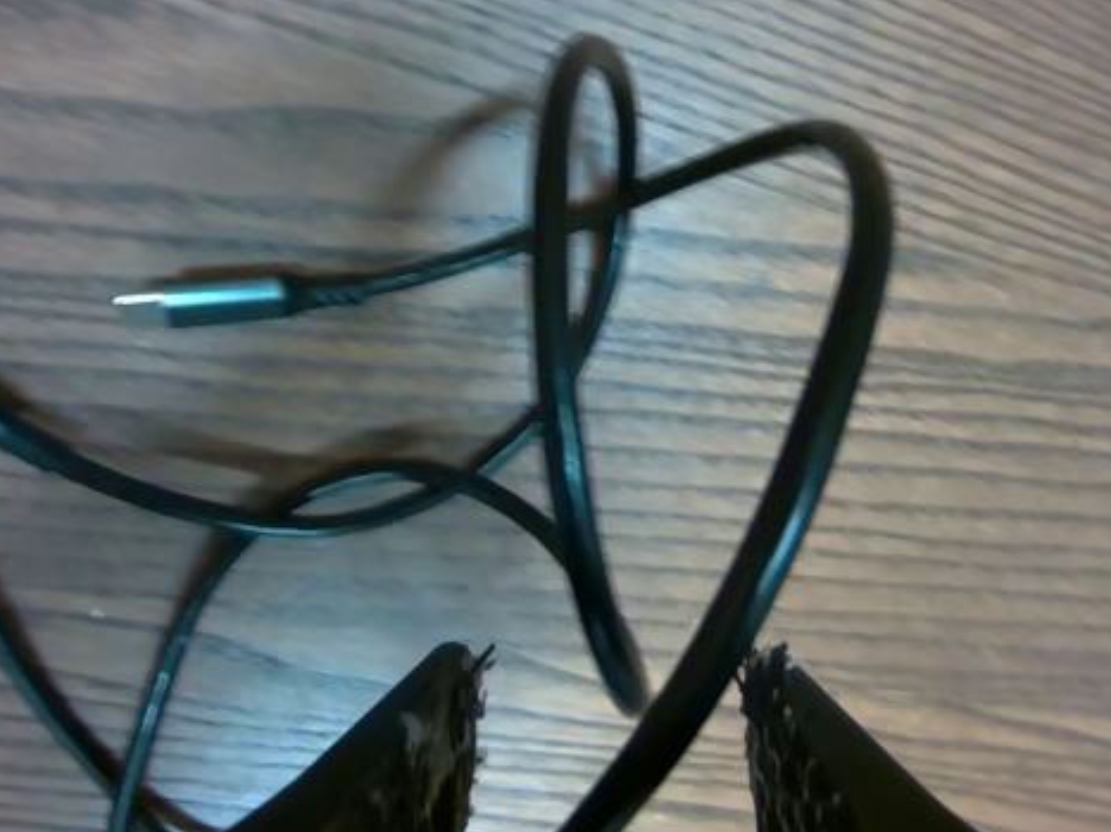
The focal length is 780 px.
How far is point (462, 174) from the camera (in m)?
0.165
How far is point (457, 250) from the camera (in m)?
0.167
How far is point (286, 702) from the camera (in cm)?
17.7
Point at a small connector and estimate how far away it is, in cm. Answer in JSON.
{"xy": [258, 295], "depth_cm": 15.6}
